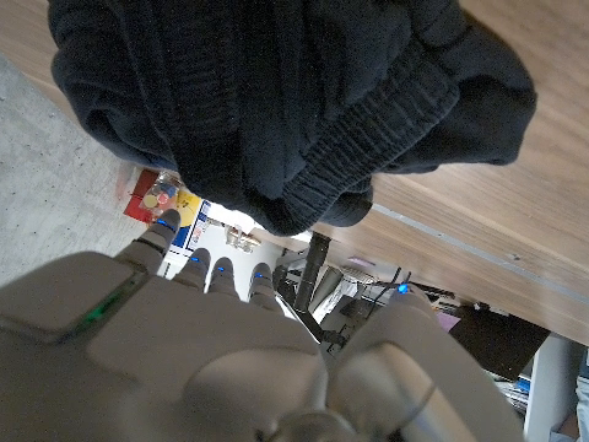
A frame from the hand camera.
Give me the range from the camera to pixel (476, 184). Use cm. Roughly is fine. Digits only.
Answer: 23
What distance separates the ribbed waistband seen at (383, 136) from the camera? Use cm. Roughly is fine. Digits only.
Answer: 13
